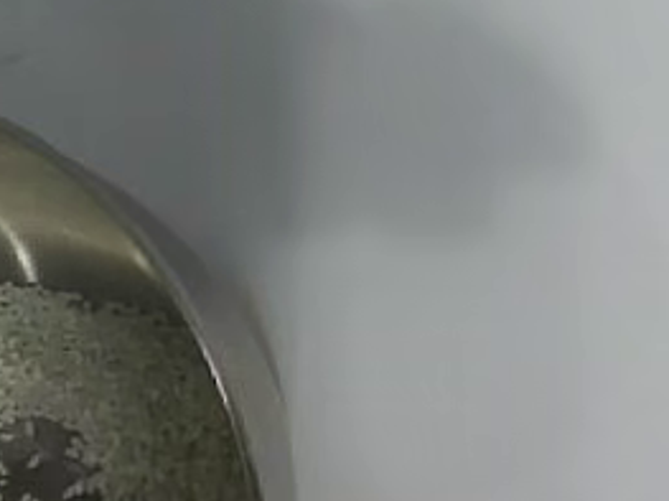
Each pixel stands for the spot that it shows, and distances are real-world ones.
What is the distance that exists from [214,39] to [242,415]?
0.13 metres

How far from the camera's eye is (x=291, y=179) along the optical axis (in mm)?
343

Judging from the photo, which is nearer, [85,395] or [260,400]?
[260,400]

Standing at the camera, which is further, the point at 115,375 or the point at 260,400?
the point at 115,375

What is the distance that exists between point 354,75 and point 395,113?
15 millimetres

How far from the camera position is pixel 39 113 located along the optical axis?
14.37 inches

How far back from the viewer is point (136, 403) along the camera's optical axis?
35.3 cm

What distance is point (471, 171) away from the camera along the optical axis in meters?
0.33

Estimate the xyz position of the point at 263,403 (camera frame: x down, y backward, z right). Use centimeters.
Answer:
(3.5, -29.7, -1.6)

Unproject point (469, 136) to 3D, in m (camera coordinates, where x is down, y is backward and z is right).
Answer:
(-0.029, -0.330, 0.034)

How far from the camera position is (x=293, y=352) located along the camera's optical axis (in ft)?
1.12

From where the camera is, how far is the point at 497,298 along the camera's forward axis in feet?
1.07

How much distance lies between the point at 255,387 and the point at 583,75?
11.1 centimetres

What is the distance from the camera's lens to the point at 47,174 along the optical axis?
0.33 metres

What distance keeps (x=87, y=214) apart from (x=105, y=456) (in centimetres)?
6.7

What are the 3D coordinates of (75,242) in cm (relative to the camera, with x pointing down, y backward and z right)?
(-0.2, -35.4, -7.0)

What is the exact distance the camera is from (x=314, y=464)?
34.1 centimetres

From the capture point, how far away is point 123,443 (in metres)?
0.35

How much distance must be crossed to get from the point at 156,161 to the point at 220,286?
42 millimetres

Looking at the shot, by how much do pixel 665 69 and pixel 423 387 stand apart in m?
0.10
